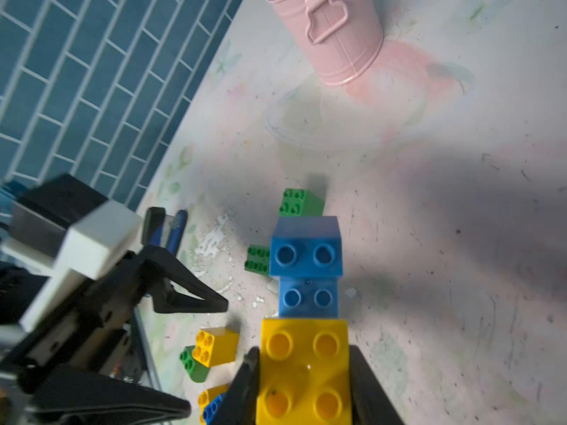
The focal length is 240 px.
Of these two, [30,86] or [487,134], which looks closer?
[487,134]

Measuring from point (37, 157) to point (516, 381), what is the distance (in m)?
0.84

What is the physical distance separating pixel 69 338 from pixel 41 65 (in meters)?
0.61

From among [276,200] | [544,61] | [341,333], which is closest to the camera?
[341,333]

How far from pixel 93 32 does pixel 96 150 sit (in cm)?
23.2

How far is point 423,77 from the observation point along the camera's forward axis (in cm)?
25.3

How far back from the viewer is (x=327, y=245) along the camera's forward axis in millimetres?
86

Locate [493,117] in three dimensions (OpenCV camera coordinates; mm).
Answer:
(184, -78, 201)

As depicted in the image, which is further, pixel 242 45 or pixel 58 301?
pixel 242 45

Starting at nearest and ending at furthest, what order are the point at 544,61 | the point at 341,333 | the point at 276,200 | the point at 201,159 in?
the point at 341,333
the point at 544,61
the point at 276,200
the point at 201,159

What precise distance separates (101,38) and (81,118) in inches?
6.50

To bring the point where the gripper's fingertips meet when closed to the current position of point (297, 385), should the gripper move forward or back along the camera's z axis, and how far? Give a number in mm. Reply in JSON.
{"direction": "back", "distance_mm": 17}

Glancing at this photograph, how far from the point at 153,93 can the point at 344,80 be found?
1.743 feet

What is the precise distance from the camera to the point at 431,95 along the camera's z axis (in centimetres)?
24.1

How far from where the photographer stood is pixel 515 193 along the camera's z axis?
17.6 cm

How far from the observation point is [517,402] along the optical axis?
145mm

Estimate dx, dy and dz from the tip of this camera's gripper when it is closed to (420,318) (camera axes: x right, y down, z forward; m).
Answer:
(0.109, 0.029, 0.098)

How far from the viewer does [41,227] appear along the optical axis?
0.13 m

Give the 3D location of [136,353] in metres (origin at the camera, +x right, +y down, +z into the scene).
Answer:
(-0.260, 0.235, 0.435)

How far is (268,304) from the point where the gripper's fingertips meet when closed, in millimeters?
210

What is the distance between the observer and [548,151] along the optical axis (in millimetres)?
171

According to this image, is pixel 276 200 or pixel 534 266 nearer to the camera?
pixel 534 266

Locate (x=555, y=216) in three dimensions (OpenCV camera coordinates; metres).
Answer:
(0.194, 0.003, 0.158)

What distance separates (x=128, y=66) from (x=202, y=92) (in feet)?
0.56

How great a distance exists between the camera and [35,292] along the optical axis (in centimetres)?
15.3

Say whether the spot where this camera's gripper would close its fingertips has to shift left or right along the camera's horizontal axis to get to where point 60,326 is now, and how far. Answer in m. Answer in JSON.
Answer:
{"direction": "left", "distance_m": 0.135}

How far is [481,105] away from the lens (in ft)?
0.69
